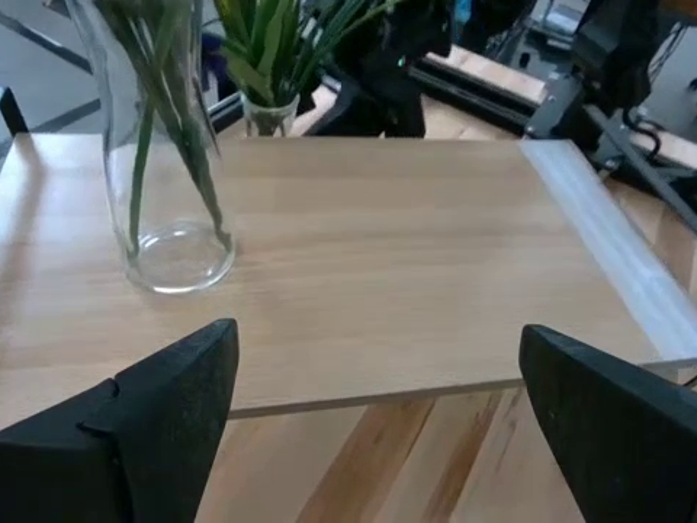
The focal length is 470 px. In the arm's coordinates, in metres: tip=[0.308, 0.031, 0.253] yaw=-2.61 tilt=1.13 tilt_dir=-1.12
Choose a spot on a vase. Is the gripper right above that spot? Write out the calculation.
Vase: pixel (161, 160)
Going straight down, the gripper lands at: (326, 501)
Gap right in the image ≈ -0.082 m
Gap up in the image ≈ 0.106 m
Image right, in the arm's axes = (cos(yaw), sin(yaw)) = (cos(-2.61), sin(-2.61)) = (-0.862, -0.507)
Image up, in the arm's axes = (-sin(yaw), cos(yaw)) = (0.507, -0.862)
Move = gap right * image right + gap up * image up = -0.082 * (-0.862, -0.507) + 0.106 * (0.507, -0.862) = (0.124, -0.050) m
New position = tip + move = (0.308, 0.031) + (0.124, -0.050) = (0.432, -0.019) m
Length of the move = sqrt(0.124^2 + (-0.050)^2) = 0.134 m
Lined up (within 0.02 m)? 0.134 >= 0.02, so no
